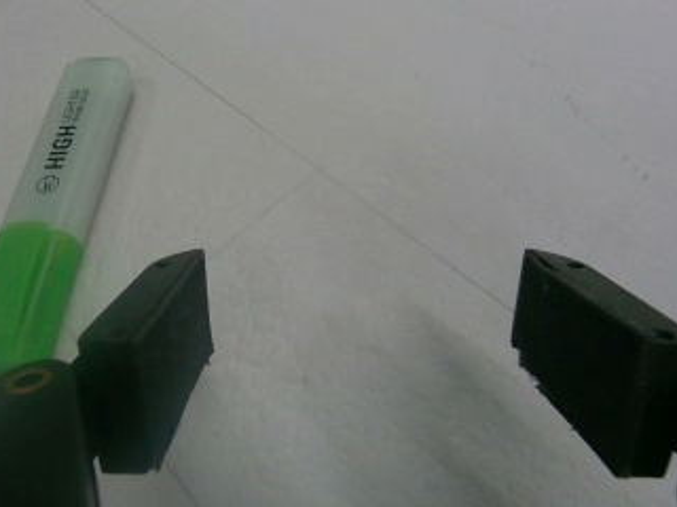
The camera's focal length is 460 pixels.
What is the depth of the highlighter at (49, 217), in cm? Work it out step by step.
Real span ≈ 2.5 cm
Edges: (10, 203), (89, 232)
Apparent span = √((89 − 10)² + (232 − 203)²) = 84 px
Depth = focal length × real span / apparent span = 460 × 2.5 / 84 = 13.7 cm
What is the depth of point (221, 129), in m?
0.17
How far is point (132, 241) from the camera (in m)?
0.15
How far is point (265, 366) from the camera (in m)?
0.13
